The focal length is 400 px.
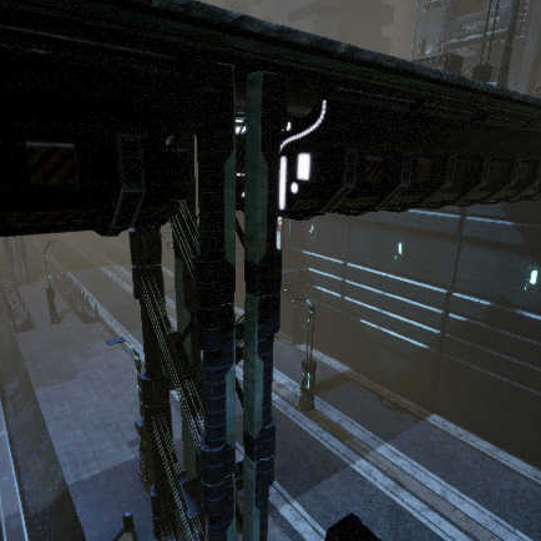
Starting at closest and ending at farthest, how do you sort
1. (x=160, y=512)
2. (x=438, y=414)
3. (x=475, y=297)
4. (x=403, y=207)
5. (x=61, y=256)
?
1. (x=403, y=207)
2. (x=160, y=512)
3. (x=475, y=297)
4. (x=438, y=414)
5. (x=61, y=256)

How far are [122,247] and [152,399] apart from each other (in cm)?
4676

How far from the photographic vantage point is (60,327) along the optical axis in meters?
26.7

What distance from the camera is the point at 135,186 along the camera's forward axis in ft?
13.2

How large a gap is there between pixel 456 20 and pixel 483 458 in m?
26.5

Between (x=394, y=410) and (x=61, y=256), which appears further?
(x=61, y=256)

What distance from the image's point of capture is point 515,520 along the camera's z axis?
12.7 meters

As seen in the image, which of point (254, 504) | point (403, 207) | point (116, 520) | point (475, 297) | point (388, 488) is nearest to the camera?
point (254, 504)

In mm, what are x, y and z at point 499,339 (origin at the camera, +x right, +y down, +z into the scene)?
(8962, 2762, 15492)

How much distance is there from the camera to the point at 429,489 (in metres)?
13.9

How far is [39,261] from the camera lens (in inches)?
1716

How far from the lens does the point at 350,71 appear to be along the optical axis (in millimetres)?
5305

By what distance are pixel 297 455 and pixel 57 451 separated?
935cm

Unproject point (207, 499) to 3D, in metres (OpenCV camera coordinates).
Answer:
(-1.02, 3.72, 6.25)

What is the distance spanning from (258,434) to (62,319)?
25.8 m

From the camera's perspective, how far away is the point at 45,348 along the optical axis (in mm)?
23646

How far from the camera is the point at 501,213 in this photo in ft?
49.0

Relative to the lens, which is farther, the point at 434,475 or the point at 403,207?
the point at 434,475

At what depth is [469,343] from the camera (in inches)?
650

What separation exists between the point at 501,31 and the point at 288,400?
983 inches

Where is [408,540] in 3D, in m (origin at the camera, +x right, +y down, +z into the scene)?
(4.25, 8.35, 11.84)

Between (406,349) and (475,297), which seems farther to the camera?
(406,349)

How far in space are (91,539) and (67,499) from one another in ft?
7.57
